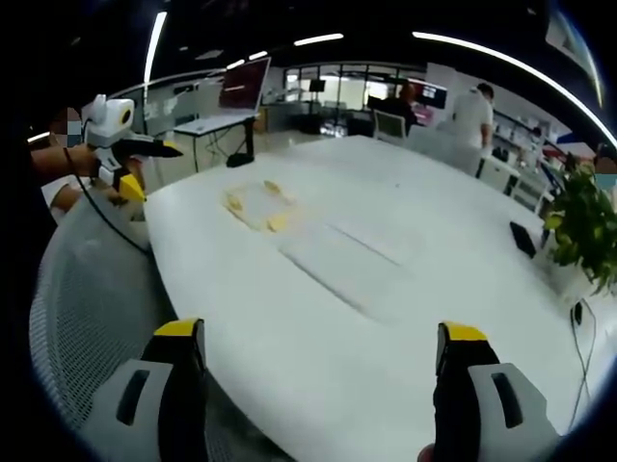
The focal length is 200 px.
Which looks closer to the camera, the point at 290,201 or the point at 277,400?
the point at 277,400

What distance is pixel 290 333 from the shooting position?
20.9 cm

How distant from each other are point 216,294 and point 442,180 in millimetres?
778

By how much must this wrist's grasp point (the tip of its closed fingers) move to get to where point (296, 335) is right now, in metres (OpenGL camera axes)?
(-0.034, -0.058, -0.079)

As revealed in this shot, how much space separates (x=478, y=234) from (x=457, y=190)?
0.926ft

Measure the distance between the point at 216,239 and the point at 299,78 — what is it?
566.6 cm

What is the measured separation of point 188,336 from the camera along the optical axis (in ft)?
0.245

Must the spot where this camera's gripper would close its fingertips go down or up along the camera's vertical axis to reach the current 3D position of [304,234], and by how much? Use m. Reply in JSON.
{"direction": "up", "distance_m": 0.055}

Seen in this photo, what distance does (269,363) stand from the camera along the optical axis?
0.178 m

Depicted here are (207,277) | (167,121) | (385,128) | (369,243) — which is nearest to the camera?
(207,277)

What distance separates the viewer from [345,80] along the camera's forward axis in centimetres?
384.9

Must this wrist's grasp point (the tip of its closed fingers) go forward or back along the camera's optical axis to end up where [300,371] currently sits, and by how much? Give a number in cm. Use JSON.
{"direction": "forward", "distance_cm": 4.6}

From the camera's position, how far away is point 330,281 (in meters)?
0.271

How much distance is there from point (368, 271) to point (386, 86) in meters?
4.897

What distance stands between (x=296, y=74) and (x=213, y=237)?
5725 mm

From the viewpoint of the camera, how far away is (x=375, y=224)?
0.380m

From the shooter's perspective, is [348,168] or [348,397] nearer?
[348,397]

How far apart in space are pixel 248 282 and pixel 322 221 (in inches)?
7.06

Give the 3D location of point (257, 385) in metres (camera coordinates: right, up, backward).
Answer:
(-0.059, -0.152, -0.157)

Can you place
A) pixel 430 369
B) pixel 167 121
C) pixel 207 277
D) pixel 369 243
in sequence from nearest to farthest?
pixel 430 369
pixel 207 277
pixel 369 243
pixel 167 121

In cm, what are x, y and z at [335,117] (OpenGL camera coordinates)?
(46.8, 281.6, -436.4)

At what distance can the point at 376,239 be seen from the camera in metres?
0.347

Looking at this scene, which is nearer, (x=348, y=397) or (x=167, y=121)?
(x=348, y=397)

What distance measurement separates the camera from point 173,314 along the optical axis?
21.1 cm

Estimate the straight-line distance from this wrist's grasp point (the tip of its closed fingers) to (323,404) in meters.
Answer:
0.111

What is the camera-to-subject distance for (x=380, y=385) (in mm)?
161

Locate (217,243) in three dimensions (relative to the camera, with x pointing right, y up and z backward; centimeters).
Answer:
(-16.7, -1.5, -31.6)
